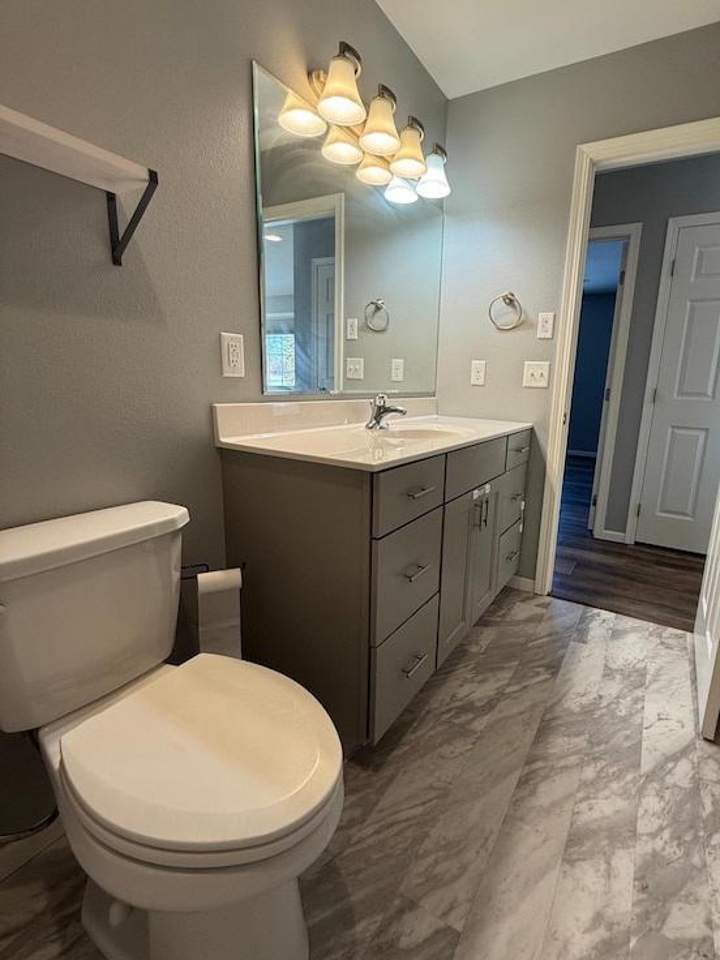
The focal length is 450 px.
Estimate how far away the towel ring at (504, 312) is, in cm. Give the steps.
Edge pixels: (507, 292), (506, 332)
Real size ≈ 18.8 cm
Apparent size = √((507 - 506)² + (332 - 292)²) = 40 px
Depth = focal length · real size / apparent size = 450 · 18.8 / 40 = 211.5 cm
